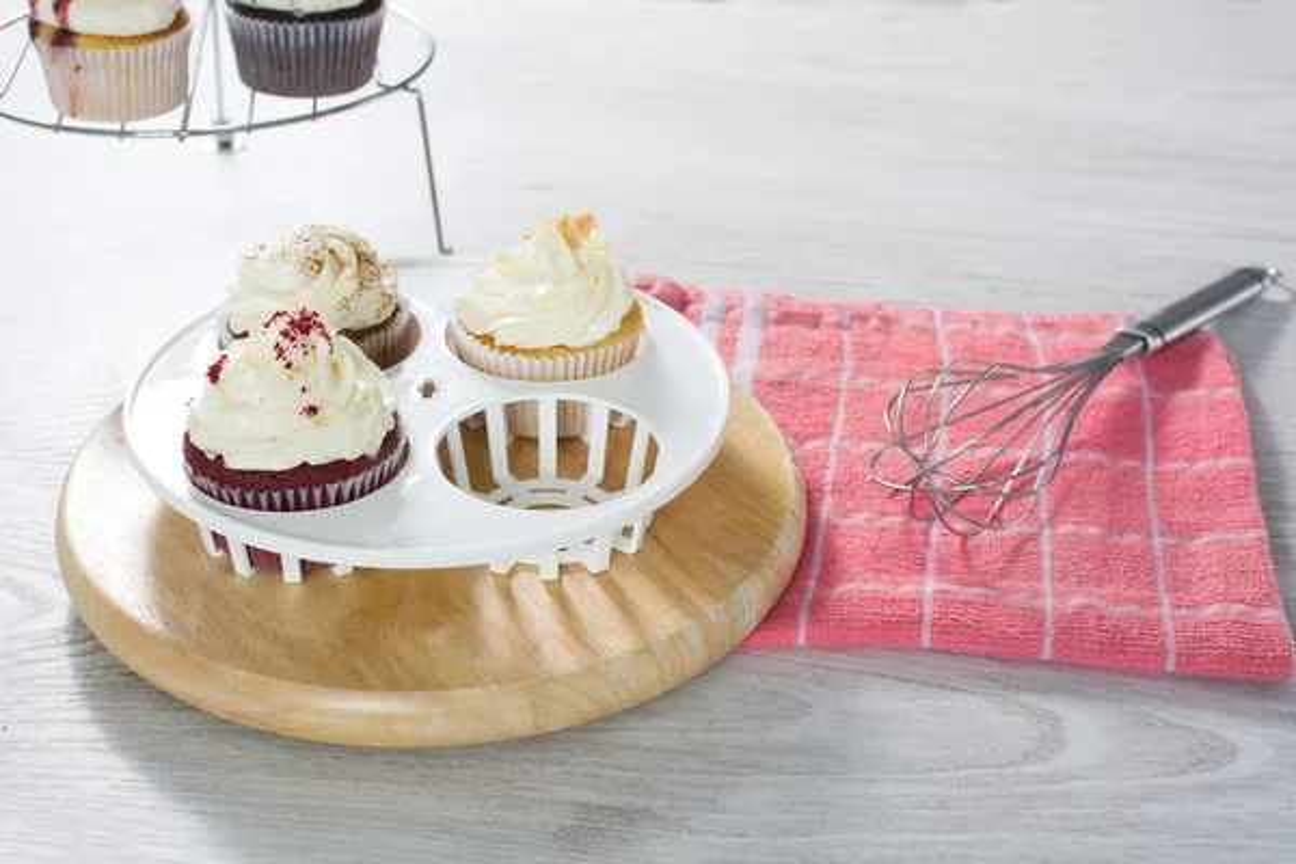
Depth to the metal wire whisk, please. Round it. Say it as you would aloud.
Eighty-seven centimetres.
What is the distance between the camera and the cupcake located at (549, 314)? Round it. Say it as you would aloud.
Eighty-four centimetres.
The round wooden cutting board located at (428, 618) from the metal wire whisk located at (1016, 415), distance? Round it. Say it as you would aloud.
Twenty-four centimetres.
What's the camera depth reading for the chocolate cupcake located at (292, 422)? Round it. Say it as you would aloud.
Seventy-seven centimetres.
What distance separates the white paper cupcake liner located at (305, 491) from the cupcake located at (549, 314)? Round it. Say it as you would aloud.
Twelve centimetres.
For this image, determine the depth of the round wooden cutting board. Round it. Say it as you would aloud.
Seventy-eight centimetres.
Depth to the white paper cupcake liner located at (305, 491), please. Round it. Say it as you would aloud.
Seventy-eight centimetres.
